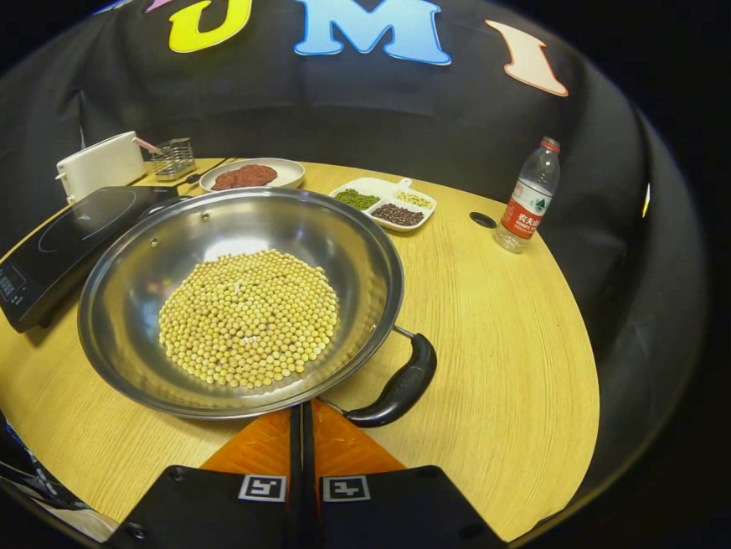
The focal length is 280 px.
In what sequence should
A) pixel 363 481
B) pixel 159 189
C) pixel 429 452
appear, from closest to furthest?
1. pixel 363 481
2. pixel 429 452
3. pixel 159 189

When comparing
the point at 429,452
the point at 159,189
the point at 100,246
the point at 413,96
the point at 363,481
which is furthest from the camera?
the point at 413,96

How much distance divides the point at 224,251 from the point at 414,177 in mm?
505

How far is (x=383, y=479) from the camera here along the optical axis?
0.064m

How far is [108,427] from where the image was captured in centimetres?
10.2

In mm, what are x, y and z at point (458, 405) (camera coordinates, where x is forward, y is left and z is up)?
(192, -84, -119)

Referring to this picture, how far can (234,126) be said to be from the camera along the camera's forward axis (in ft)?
1.839

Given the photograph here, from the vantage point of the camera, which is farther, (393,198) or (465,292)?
(393,198)

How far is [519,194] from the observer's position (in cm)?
35.1

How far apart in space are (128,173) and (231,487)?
29.29 inches

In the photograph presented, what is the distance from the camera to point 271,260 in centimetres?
26.3

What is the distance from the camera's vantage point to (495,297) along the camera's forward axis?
1.016 ft

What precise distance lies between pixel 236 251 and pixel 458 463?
31.0cm

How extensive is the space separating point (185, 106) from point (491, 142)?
0.809 meters

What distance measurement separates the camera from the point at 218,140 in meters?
0.589

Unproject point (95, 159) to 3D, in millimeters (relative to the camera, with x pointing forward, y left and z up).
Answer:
(303, 551, 311)

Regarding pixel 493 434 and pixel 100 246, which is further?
pixel 100 246

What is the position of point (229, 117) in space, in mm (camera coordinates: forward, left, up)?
(540, 328, 490)

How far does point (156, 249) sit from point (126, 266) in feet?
0.131

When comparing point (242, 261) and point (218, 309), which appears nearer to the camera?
point (218, 309)

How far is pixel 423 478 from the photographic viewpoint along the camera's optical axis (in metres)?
0.064

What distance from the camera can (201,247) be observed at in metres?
0.248

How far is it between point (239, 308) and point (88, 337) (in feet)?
0.441
